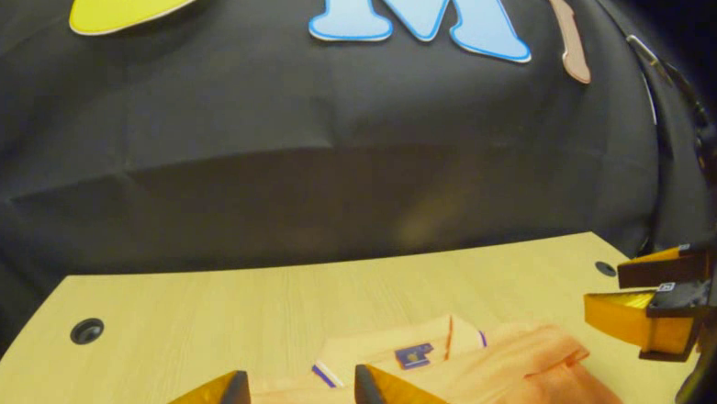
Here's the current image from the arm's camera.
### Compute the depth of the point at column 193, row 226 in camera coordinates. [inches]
15.4 in

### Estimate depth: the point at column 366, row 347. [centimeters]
27.0 cm

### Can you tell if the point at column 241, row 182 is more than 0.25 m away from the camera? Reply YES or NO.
YES

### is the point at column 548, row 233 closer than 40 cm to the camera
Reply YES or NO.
NO

